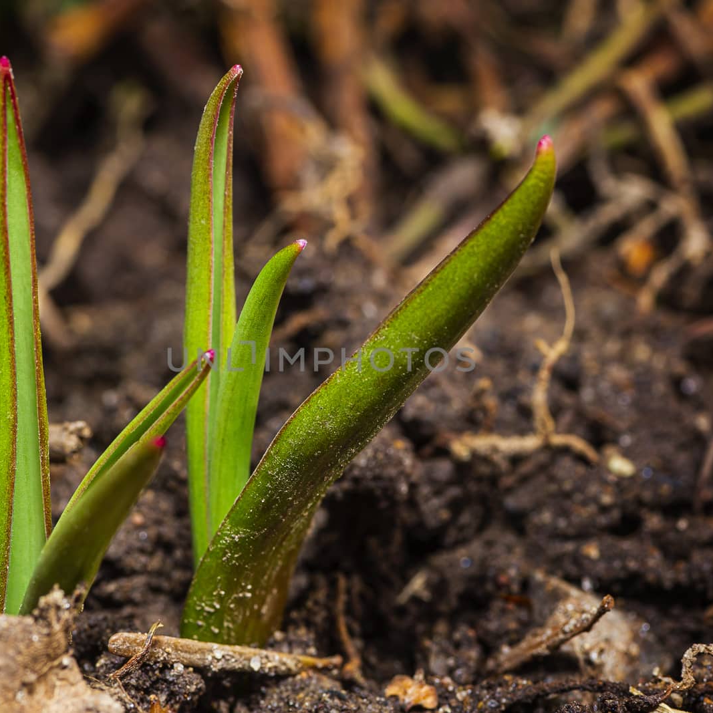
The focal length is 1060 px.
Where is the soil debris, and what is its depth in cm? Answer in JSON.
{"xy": [216, 655], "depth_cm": 11.2}
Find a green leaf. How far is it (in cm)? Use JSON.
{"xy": [6, 365], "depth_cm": 10.3}
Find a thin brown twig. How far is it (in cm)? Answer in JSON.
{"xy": [675, 176], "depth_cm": 18.2}
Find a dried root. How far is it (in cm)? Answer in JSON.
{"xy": [537, 402], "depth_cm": 14.3}
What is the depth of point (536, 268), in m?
0.18
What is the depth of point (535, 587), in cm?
13.1
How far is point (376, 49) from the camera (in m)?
0.21
